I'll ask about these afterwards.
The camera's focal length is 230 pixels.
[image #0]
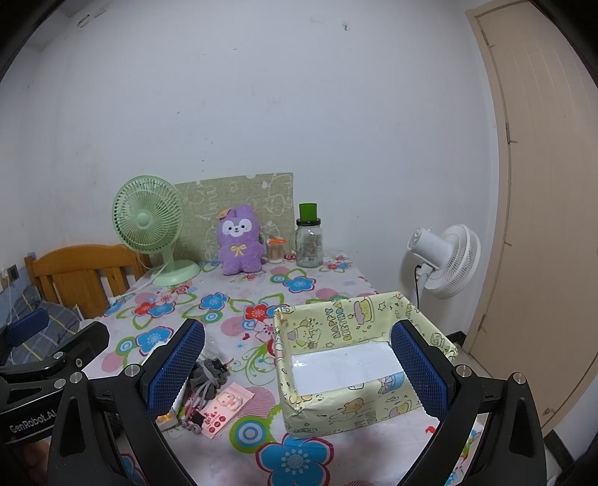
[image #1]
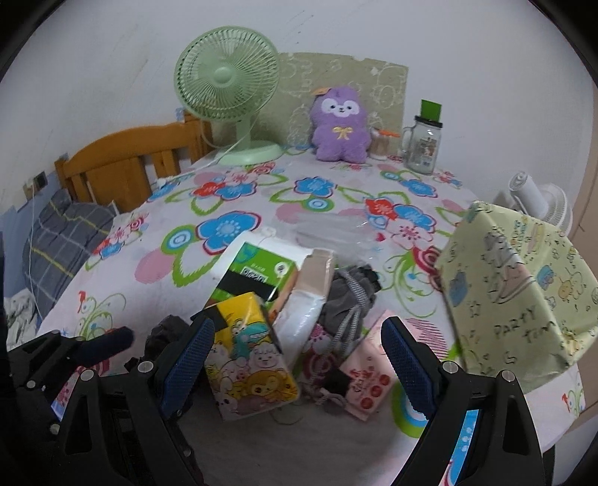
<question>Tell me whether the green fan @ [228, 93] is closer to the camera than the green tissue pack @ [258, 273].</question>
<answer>nope</answer>
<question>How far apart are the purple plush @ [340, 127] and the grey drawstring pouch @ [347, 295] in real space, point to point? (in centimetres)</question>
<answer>about 43.5 cm</answer>
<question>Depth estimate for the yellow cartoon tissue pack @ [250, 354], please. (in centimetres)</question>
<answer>about 12.2 cm</answer>
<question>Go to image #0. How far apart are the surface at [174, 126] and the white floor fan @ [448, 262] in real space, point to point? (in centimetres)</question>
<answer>about 105.9 cm</answer>
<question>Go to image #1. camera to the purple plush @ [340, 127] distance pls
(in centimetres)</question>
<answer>about 45.9 cm</answer>
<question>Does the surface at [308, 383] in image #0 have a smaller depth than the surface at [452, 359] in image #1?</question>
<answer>nope</answer>
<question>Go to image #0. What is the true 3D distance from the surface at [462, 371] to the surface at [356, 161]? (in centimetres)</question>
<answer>about 79.3 cm</answer>
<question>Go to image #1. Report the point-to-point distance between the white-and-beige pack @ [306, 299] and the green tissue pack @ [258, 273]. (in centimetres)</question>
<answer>about 4.1 cm</answer>
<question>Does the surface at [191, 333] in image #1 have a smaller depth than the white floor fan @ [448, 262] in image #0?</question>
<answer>yep</answer>
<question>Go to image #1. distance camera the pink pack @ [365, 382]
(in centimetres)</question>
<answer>about 13.9 cm</answer>
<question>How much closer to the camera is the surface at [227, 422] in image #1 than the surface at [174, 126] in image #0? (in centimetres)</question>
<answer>49.3 cm</answer>
